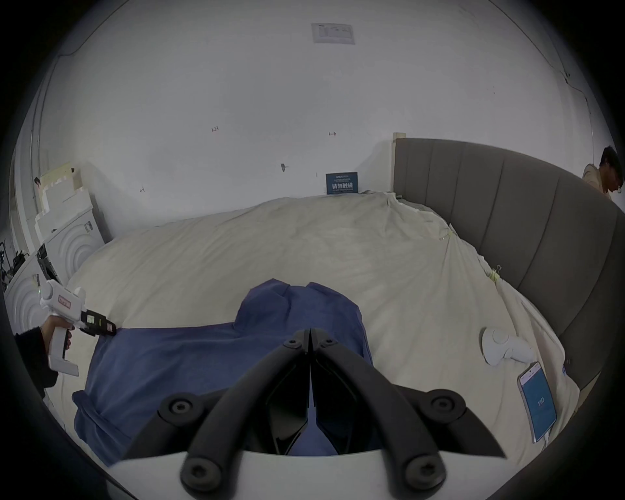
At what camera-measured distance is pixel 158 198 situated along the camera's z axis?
2.922 ft

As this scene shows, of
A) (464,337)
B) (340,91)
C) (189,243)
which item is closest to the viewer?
(464,337)

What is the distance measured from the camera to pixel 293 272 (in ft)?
1.38

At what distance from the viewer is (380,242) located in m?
0.48

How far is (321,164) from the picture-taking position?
3.019ft

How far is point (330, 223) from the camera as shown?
61.3 cm

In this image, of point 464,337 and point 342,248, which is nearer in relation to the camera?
point 464,337

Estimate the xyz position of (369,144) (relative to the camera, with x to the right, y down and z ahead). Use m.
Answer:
(0.310, -0.580, 0.872)

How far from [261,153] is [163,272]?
29.01 inches

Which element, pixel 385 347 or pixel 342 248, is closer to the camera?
pixel 385 347

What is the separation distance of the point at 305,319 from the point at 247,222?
0.54 m

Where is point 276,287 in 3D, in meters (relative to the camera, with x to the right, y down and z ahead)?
(-0.065, 0.066, 0.325)

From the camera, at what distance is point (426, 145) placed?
1.762ft

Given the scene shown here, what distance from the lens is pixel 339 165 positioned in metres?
0.93

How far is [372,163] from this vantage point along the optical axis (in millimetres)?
929

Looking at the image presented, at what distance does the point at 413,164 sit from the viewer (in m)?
0.65

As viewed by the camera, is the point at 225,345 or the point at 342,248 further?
the point at 342,248

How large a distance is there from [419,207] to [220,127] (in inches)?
40.35

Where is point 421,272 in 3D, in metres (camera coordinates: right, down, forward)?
(0.237, 0.048, 0.358)

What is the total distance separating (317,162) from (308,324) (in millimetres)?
865

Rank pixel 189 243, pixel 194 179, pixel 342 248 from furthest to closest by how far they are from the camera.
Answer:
1. pixel 194 179
2. pixel 189 243
3. pixel 342 248

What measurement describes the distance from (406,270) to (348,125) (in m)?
0.83

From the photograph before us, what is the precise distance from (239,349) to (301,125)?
0.97m
